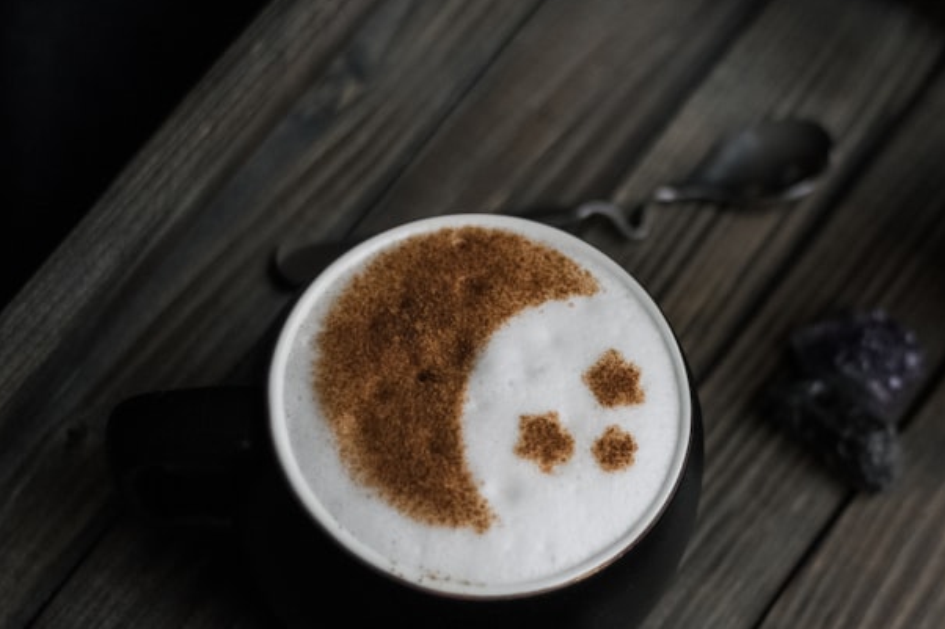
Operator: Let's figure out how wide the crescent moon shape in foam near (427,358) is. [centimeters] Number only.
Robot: 3.2
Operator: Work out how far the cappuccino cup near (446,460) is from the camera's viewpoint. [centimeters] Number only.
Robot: 50.9
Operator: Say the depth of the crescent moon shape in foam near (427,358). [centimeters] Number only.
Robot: 51.7
